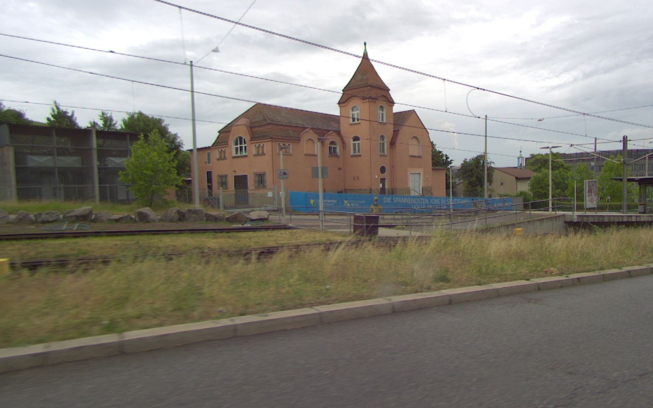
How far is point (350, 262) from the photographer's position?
7.63 meters

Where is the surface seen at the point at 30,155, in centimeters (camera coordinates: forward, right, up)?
(3826, -2594, 412)

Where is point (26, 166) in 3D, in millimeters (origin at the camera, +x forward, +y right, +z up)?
(38055, -26105, 3132)

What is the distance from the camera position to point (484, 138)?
167 ft

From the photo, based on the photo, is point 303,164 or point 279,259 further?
point 303,164

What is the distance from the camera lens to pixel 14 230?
53.3 ft

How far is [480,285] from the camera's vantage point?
6994mm

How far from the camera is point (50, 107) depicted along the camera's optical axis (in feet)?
160

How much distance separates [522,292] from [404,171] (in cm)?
4792

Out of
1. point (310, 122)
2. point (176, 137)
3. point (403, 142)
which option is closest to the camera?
point (310, 122)

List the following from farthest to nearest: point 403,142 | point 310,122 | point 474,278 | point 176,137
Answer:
point 176,137, point 403,142, point 310,122, point 474,278

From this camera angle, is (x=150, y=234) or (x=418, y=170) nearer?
(x=150, y=234)

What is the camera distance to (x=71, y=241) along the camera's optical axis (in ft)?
42.8

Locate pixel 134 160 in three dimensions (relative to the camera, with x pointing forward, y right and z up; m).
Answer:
(32.90, -14.65, 3.18)

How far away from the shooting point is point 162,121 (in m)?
57.1

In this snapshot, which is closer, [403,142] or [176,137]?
[403,142]

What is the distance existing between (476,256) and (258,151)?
37.6 meters

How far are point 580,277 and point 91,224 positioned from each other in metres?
19.0

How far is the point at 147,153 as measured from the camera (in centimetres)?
3407

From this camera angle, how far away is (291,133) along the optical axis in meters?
46.4

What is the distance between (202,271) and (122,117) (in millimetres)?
50952

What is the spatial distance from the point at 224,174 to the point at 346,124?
15926mm

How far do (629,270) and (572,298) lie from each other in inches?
143
